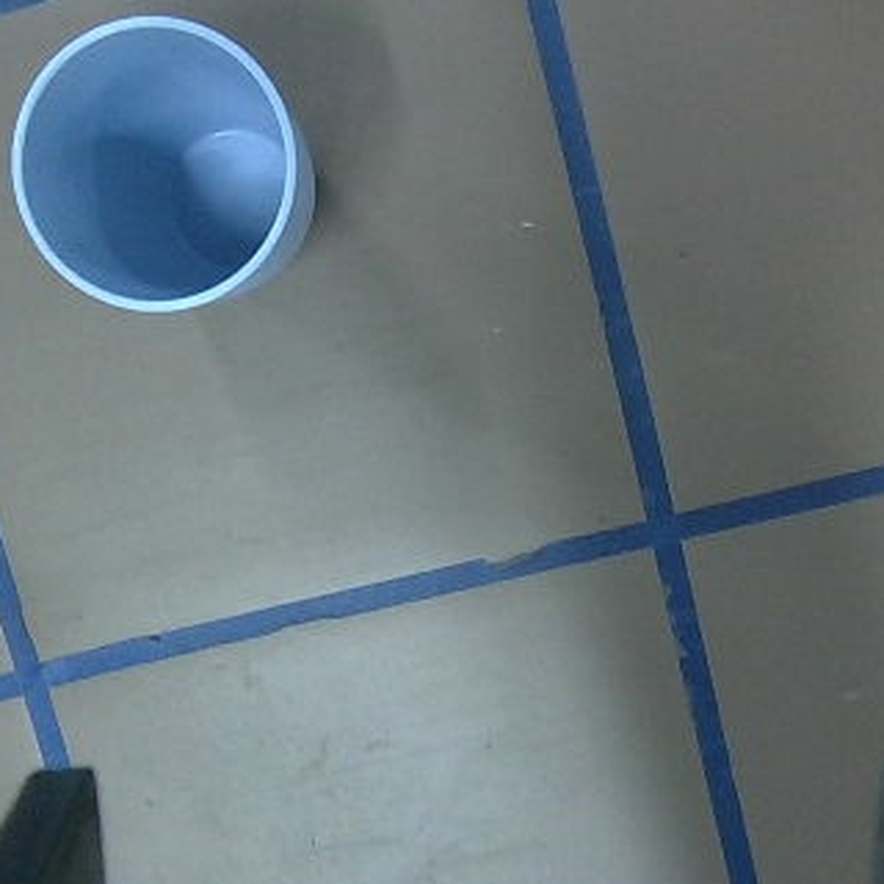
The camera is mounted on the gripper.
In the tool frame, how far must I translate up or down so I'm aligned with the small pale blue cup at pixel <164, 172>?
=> 3.2 inches up
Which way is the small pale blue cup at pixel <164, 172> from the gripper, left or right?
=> Left
